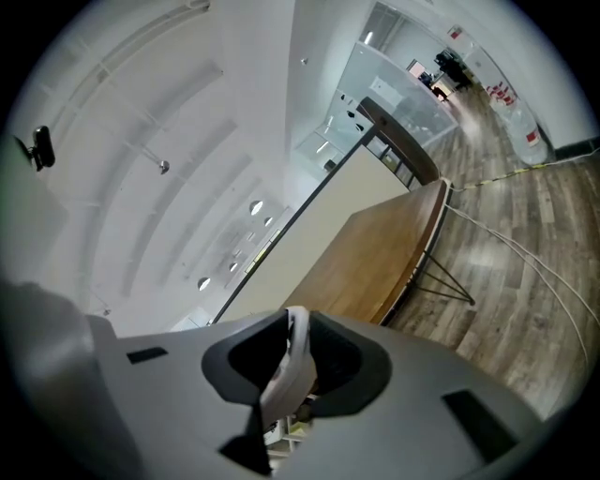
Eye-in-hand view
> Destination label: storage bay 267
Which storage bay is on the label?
Bay 267
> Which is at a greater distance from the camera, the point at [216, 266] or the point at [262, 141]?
The point at [216, 266].
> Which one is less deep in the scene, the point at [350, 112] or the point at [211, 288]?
The point at [350, 112].
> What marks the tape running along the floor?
Yellow and black stripes
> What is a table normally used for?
It gives people a flat surface to put things on, work at or eat at.
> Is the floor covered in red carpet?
No, the floor has wood-look planks, not red carpet.
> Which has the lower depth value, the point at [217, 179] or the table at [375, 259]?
The table at [375, 259].
